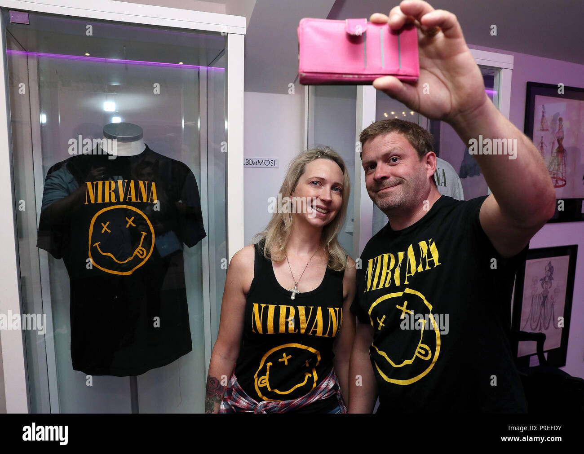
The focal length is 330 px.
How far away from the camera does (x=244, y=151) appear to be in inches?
79.0

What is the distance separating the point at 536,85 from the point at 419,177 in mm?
1837

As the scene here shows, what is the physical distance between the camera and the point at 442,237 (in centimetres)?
99

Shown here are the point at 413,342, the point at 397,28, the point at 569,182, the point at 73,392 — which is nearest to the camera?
the point at 397,28

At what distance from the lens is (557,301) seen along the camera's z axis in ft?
7.96

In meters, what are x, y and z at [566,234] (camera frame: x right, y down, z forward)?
(1.96, 0.05, 2.36)

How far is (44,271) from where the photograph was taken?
1.31 metres

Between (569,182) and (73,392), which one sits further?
(569,182)

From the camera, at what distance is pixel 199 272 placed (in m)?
1.49

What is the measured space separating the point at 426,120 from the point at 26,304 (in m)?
1.79

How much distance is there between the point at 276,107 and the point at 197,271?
1106 mm

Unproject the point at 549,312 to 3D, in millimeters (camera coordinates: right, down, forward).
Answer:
(1895, 628, 2430)

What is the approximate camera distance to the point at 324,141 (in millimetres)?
1785

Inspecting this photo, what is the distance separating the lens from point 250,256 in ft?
4.09

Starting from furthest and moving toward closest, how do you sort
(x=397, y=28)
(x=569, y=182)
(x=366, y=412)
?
(x=569, y=182)
(x=366, y=412)
(x=397, y=28)

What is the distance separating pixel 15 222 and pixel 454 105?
4.71 ft

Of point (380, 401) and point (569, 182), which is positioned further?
point (569, 182)

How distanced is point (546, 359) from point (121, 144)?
10.0ft

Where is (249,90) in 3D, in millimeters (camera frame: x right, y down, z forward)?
(-249, -804, 1938)

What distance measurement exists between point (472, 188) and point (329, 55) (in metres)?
1.35

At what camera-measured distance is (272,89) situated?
6.38 ft

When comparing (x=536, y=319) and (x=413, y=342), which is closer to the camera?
(x=413, y=342)

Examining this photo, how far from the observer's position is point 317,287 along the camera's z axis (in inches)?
46.6
